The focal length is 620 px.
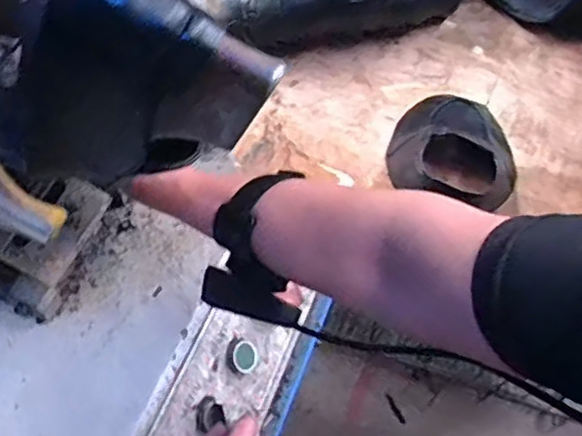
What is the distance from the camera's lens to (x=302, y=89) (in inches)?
38.96

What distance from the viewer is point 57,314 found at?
1.816 feet

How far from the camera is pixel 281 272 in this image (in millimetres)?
423

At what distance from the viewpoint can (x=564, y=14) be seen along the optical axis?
111.2 centimetres

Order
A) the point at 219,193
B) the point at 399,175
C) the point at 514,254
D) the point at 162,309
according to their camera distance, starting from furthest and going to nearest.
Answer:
the point at 399,175 → the point at 162,309 → the point at 219,193 → the point at 514,254

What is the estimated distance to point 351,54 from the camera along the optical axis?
1040 millimetres

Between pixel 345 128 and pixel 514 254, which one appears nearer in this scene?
pixel 514 254

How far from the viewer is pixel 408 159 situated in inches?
34.50

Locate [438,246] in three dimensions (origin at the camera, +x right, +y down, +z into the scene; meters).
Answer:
(0.073, 0.014, 0.345)

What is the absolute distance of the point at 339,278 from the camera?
1.276ft

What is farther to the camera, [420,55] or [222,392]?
[420,55]

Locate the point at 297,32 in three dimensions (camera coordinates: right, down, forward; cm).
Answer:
(0.8, -29.5, 99.2)

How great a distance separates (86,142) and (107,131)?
2.1 cm

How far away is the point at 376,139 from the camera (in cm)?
98.0

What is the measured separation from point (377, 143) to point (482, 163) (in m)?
0.150

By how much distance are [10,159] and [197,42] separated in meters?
0.214

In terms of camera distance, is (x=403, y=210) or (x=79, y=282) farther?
(x=79, y=282)

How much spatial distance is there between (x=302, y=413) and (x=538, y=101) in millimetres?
759

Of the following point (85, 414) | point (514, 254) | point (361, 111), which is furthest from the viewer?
point (361, 111)

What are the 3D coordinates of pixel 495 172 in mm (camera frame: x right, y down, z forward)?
(265, -64, 905)

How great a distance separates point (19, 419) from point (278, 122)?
0.589 m

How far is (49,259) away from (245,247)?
0.770ft

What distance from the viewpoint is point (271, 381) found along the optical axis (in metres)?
0.633
